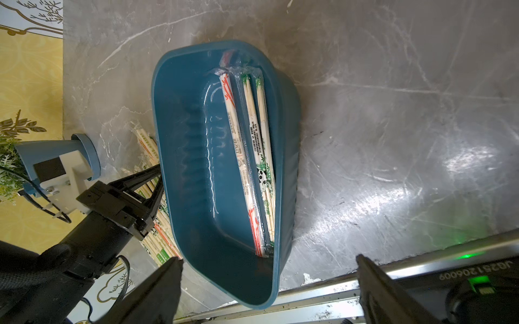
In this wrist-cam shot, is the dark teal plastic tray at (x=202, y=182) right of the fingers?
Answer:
no
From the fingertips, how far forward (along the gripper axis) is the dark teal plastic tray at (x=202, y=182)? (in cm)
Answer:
15.8 centimetres
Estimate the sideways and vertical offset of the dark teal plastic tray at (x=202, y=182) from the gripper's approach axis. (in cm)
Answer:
8.7 centimetres left and 5.3 centimetres down
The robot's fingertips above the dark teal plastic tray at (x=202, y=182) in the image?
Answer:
no
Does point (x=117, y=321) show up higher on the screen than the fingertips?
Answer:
no
